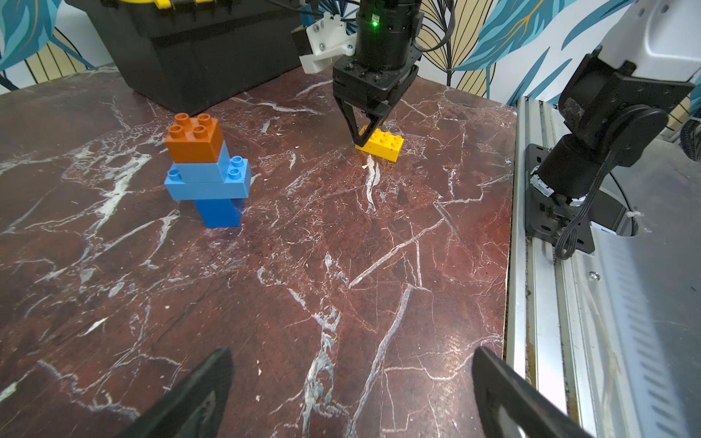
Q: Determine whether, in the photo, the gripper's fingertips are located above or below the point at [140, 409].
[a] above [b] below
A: [a]
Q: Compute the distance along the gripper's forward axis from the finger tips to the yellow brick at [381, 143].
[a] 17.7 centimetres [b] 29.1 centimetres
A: [b]
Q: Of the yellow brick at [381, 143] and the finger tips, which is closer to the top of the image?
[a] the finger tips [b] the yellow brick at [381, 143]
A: [b]
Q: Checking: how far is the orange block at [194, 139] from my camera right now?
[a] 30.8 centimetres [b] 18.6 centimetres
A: [b]
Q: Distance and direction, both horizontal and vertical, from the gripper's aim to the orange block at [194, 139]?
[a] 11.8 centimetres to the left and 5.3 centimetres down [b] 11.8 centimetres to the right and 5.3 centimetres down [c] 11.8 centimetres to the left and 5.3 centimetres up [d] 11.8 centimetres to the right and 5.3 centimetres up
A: [c]
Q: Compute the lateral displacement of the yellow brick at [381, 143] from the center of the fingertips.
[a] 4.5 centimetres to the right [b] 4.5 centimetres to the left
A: [a]
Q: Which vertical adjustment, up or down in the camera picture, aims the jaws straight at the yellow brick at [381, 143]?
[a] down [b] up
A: [b]
